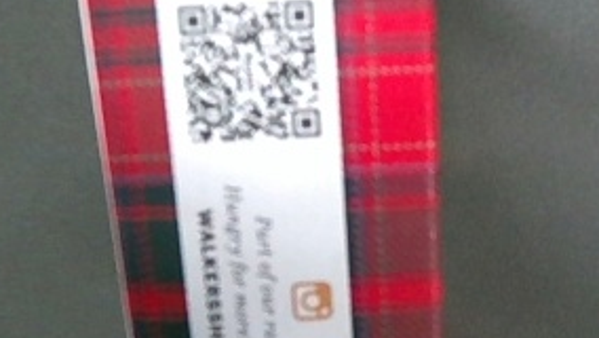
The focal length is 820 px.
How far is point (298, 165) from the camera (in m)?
0.091
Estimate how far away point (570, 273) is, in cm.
17.9
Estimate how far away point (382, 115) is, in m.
0.089
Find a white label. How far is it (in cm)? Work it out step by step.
Location: (247, 43)
Edge pixels: (185, 280), (349, 269)
Apparent span = sqrt((349 - 185)**2 + (280 - 269)**2) = 164 px
Real span ~ 1.9 cm
Depth = focal length * real span / apparent span = 820 * 1.9 / 164 = 9.5 cm
